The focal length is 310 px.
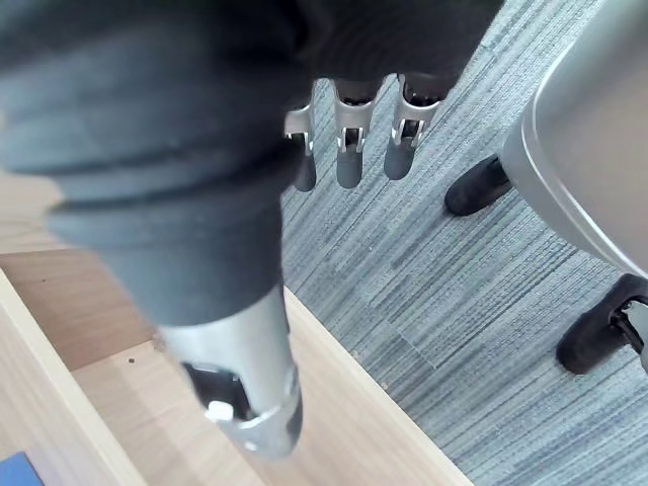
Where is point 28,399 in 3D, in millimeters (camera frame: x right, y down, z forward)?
(-305, 155, 322)

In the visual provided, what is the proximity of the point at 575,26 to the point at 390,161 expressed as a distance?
561 mm

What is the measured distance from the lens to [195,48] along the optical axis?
0.138ft

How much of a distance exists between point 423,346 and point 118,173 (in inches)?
25.26

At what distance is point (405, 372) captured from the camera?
62.7cm

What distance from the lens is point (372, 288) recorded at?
63.7 cm

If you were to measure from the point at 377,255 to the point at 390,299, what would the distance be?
93mm

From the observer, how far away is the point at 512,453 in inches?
22.13

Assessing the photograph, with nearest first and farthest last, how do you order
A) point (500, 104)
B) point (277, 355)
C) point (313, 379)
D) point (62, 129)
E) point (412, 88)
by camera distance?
point (62, 129)
point (277, 355)
point (412, 88)
point (500, 104)
point (313, 379)

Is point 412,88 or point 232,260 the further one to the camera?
point 412,88

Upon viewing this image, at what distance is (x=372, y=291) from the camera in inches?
25.10

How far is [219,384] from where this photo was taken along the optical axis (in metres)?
0.073

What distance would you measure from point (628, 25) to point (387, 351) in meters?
0.579

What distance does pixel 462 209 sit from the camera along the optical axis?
0.542 m

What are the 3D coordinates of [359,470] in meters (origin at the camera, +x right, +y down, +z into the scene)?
(0.090, 0.432, 0.612)

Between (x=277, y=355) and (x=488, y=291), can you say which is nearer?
(x=277, y=355)

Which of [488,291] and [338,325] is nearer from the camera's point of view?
[488,291]

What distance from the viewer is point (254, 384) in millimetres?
75

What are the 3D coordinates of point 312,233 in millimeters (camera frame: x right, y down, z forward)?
(-6, -47, 679)

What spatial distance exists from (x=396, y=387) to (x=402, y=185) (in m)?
0.412

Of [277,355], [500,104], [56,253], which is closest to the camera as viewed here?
[277,355]

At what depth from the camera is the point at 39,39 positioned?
0.038 m
